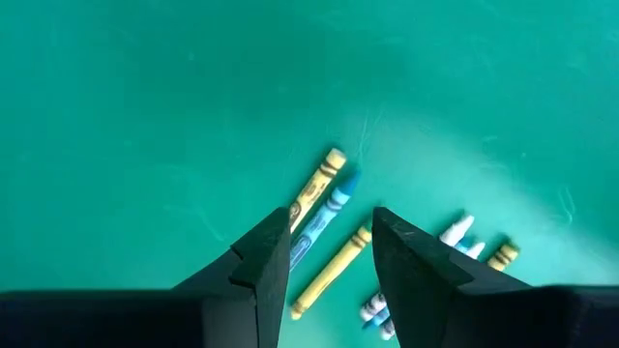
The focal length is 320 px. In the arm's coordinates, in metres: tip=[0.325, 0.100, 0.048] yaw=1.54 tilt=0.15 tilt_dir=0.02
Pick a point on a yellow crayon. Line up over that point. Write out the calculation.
Yellow crayon: at (333, 266)
Going straight down, the gripper lands at: (329, 162)
Offset right in the picture ≈ 0.004 m
Offset up in the picture ≈ -0.065 m
Picture right, in the arm's axes = (cos(yaw), sin(yaw)) = (cos(1.54), sin(1.54)) = (0.031, 1.000)
Picture up, in the arm's axes = (-sin(yaw), cos(yaw)) = (-1.000, 0.031)
Move = offset right × picture right + offset up × picture up = 0.004 × (0.031, 1.000) + (-0.065) × (-1.000, 0.031) = (0.065, 0.002) m
New position = tip + move = (0.325, 0.100) + (0.065, 0.002) = (0.390, 0.102) m
Length of the move = √(0.065² + 0.002²) = 0.065 m
Lined up already (within 0.02 m)? 0.065 ≥ 0.02, so no
